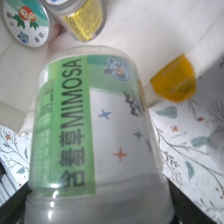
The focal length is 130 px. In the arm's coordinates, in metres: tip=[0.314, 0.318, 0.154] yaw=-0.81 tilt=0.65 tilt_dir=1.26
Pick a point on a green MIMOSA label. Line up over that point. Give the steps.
Green MIMOSA label: at (92, 126)
Going straight down, the gripper lands at: (129, 148)
Error right in the picture ≈ 0.007 m, after correcting for the viewing angle (in raw pixels, the point is left of the landing spot)
Error up in the picture ≈ 0.040 m
Picture right, in the arm's axes = (cos(yaw), sin(yaw)) = (cos(-0.81), sin(-0.81)) = (0.689, -0.724)
Picture up, in the arm's axes = (-sin(yaw), cos(yaw)) = (0.724, 0.689)
Move = error right · picture right + error up · picture up = 0.007 · (0.689, -0.724) + 0.040 · (0.724, 0.689) = (0.034, 0.022) m
Goal = tip + move = (0.314, 0.318) + (0.034, 0.022) = (0.348, 0.340) m
Distance to move = √(0.034² + 0.022²) = 0.040 m
Already lined up (within 0.02 m)? 0.040 ≥ 0.02, so no
